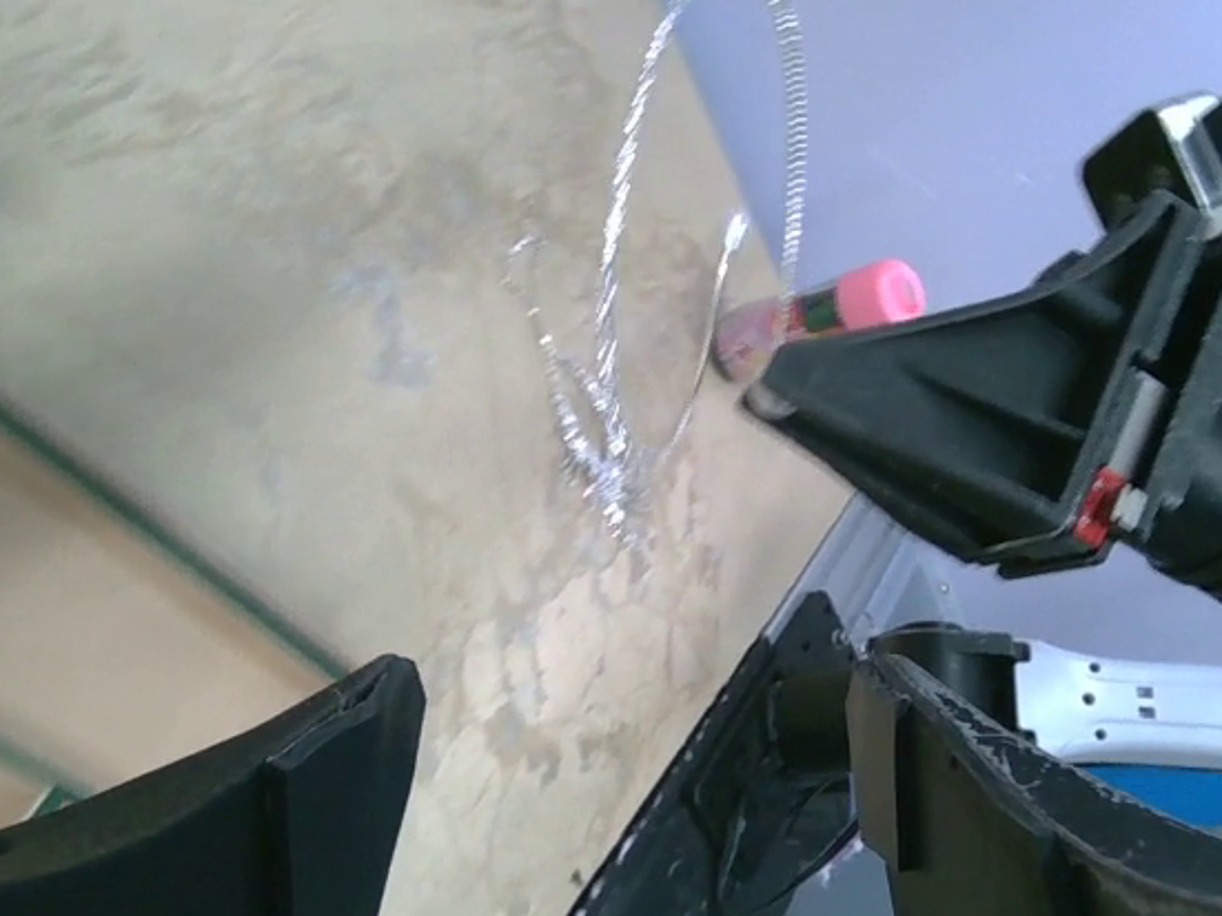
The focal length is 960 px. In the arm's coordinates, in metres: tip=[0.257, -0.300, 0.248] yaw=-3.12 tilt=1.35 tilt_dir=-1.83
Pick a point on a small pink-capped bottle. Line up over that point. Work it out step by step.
Small pink-capped bottle: pixel (841, 304)
Where the gripper would land: (72, 785)
Error right in the image ≈ 0.306 m
Error up in the image ≈ 0.290 m
Image right, in the arm's axes = (cos(yaw), sin(yaw)) = (cos(-3.12), sin(-3.12)) = (-1.000, -0.022)
Image up, in the arm's axes = (-sin(yaw), cos(yaw)) = (0.022, -1.000)
Move = error right × image right + error up × image up = 0.306 × (-1.000, -0.022) + 0.290 × (0.022, -1.000) = (-0.300, -0.297) m
Target = tip + move = (0.257, -0.300) + (-0.300, -0.297) = (-0.043, -0.597) m
Length of the move = √((-0.300)² + (-0.297)²) = 0.422 m
Lined up before the move (within 0.02 m)? 0.422 ≥ 0.02, so no
